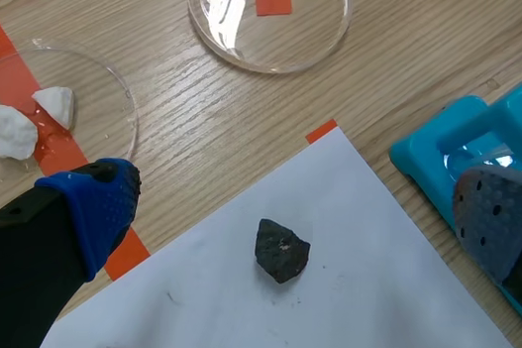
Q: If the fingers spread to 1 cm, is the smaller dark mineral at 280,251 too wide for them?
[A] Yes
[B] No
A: [A] Yes
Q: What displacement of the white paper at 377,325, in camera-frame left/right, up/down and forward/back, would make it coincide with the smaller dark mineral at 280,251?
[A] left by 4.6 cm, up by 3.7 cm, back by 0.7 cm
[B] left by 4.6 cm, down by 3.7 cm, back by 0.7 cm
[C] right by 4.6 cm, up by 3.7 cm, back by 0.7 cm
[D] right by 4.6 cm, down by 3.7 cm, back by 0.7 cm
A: [A] left by 4.6 cm, up by 3.7 cm, back by 0.7 cm
